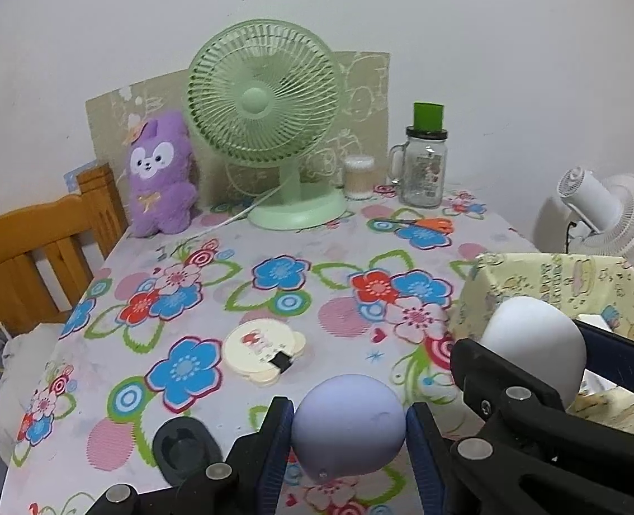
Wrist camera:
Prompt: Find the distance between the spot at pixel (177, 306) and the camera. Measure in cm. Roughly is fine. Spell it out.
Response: Forty centimetres.

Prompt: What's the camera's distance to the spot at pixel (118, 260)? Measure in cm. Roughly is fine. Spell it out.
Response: Fifty-two centimetres.

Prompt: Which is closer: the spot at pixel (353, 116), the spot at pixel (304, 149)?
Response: The spot at pixel (304, 149).

